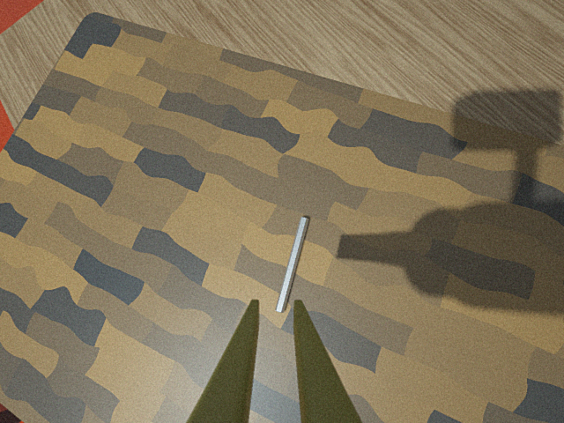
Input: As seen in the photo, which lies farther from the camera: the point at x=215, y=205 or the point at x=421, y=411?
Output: The point at x=215, y=205.
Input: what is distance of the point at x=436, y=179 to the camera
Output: About 260 mm.
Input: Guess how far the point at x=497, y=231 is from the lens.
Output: About 242 mm.
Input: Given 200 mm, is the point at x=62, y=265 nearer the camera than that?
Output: No.
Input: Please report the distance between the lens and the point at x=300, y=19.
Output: About 323 mm.
